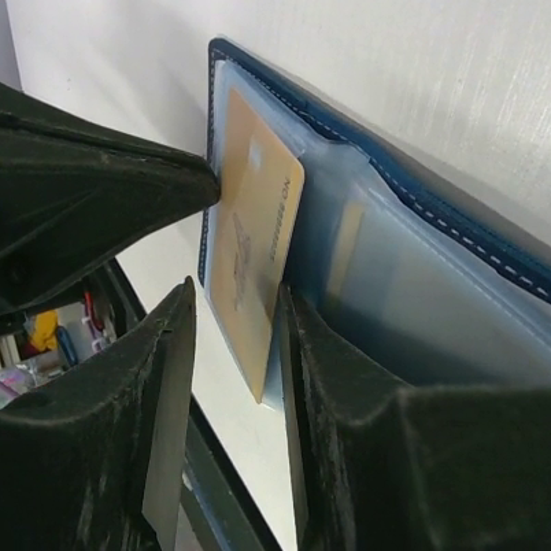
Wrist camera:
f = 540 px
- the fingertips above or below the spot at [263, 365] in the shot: above
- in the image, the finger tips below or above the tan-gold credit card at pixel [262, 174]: below
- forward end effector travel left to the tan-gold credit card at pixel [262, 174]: 1 inch
